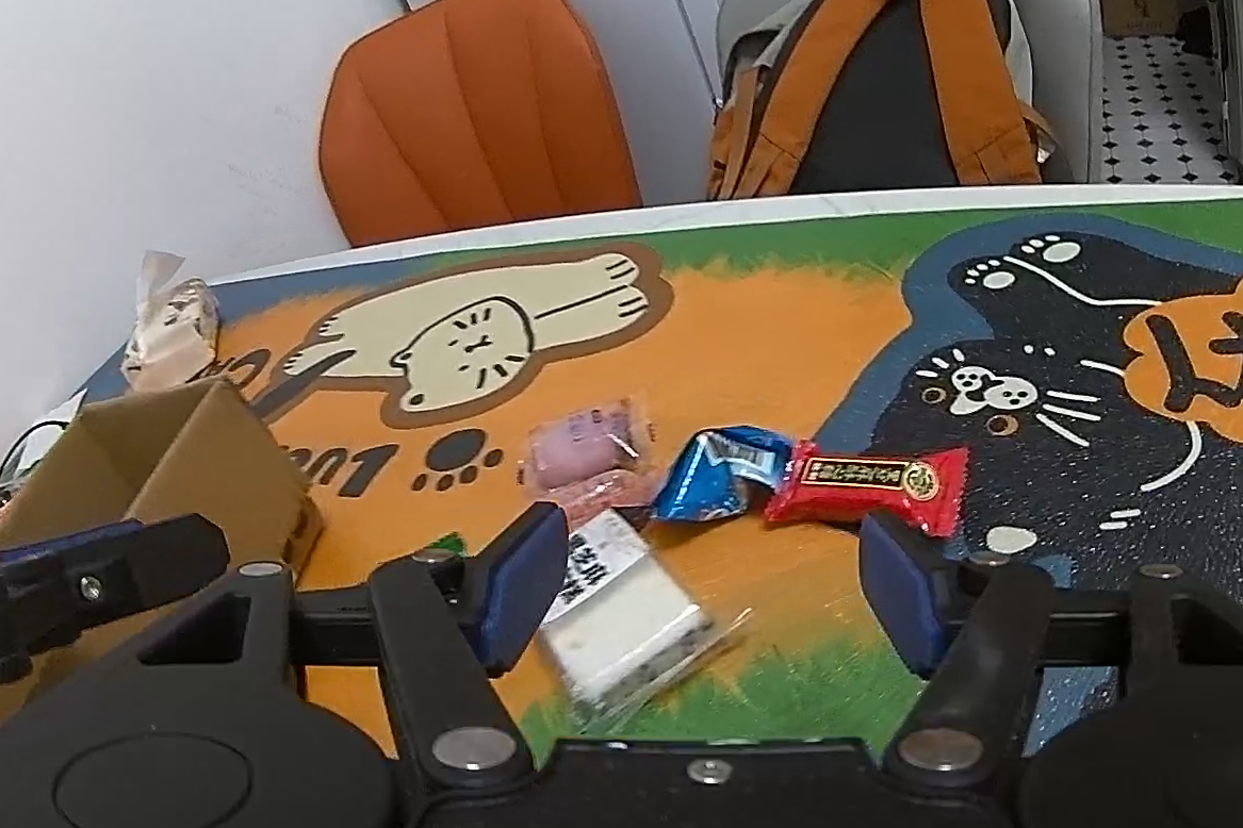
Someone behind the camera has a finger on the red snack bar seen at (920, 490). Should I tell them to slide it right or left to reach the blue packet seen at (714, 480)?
left

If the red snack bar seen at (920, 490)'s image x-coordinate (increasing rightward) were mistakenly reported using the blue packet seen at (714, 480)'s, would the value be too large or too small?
too small

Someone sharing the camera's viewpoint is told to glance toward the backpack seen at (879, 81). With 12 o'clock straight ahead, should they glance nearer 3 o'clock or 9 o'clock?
3 o'clock

